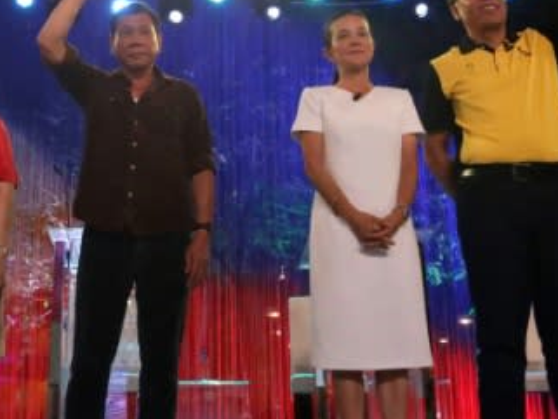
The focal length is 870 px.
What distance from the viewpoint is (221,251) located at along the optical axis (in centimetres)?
719

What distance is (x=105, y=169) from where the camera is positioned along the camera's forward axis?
236cm

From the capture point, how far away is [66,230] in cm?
356

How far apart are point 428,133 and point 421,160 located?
4.70 metres

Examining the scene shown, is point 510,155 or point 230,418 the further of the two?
point 230,418

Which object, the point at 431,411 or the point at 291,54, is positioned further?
the point at 291,54

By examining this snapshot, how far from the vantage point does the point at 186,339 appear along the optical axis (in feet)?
23.1

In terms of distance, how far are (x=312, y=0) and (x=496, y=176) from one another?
18.1 feet

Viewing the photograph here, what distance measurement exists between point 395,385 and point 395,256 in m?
0.32

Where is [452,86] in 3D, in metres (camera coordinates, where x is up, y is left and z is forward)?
(0.34, -0.48, 2.51)

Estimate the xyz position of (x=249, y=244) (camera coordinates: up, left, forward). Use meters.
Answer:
(-0.29, 0.25, 7.24)

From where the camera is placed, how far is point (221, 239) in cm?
723

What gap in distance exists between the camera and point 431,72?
2.57 meters

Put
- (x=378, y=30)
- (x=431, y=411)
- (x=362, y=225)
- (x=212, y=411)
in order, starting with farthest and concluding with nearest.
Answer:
(x=378, y=30) > (x=212, y=411) > (x=431, y=411) > (x=362, y=225)

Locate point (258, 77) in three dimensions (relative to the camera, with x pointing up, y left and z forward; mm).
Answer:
(1175, 195, 7764)

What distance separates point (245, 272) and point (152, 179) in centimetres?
486

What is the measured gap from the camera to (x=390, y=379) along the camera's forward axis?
221 cm

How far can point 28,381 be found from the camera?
6684mm

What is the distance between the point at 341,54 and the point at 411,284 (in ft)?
2.07

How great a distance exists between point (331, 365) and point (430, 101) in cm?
84

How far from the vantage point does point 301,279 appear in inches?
282

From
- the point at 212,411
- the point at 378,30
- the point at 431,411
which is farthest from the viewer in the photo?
the point at 378,30

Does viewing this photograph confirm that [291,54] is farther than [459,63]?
Yes
